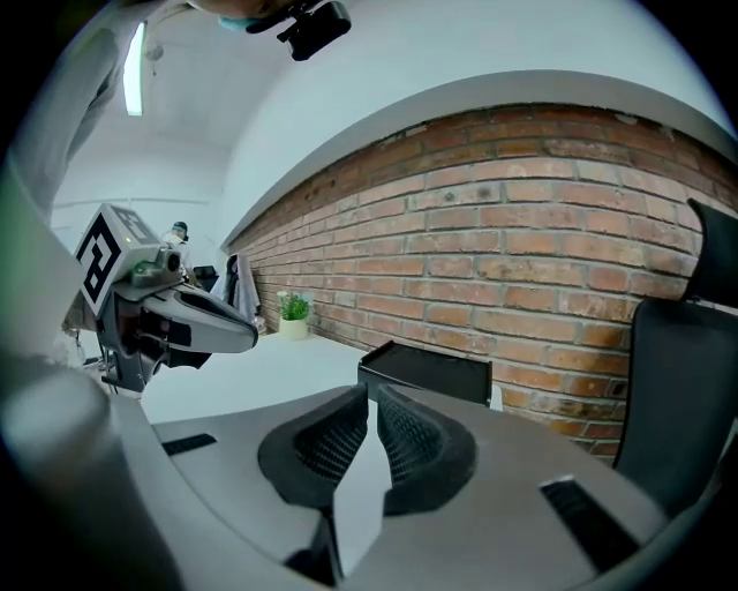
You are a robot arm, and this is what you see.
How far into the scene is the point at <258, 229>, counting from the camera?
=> ~121.0 cm
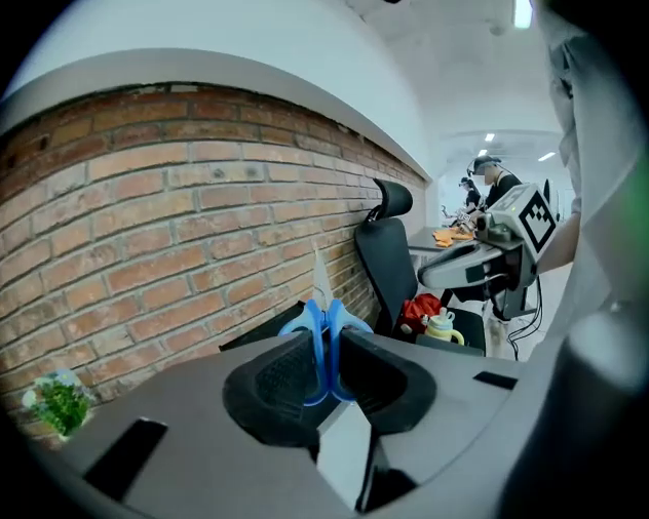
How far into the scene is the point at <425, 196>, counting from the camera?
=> ~209.9 cm
